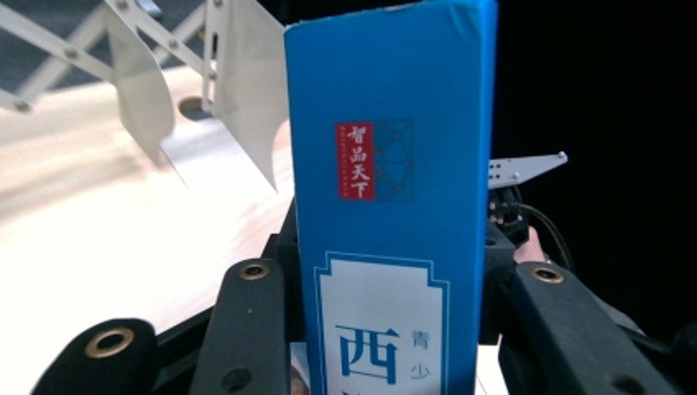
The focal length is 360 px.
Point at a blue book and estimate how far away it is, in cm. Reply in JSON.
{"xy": [390, 66], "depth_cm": 6.0}
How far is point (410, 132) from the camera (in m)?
0.062
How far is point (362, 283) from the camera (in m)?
0.070
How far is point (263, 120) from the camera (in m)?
0.379
